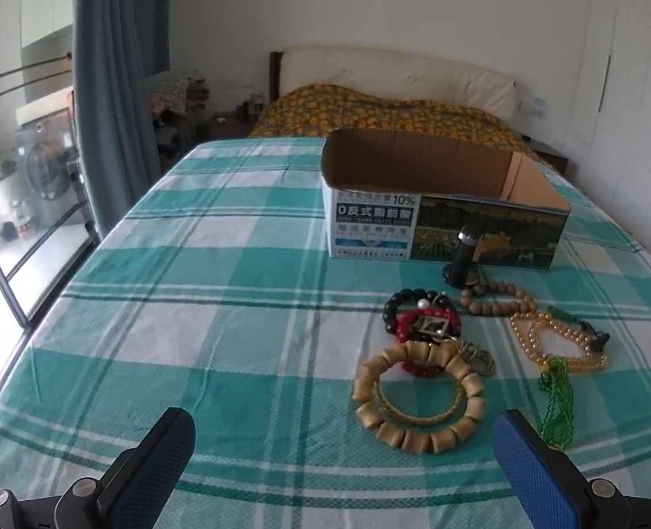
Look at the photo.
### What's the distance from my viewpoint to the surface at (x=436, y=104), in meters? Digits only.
2.156

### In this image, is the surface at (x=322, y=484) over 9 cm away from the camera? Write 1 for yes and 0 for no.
1

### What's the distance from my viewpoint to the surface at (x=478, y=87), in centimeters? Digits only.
216.4

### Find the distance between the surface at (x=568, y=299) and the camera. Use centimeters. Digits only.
34.1

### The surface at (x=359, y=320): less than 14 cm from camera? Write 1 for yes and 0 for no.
0

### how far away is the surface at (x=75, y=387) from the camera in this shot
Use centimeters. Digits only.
23.0

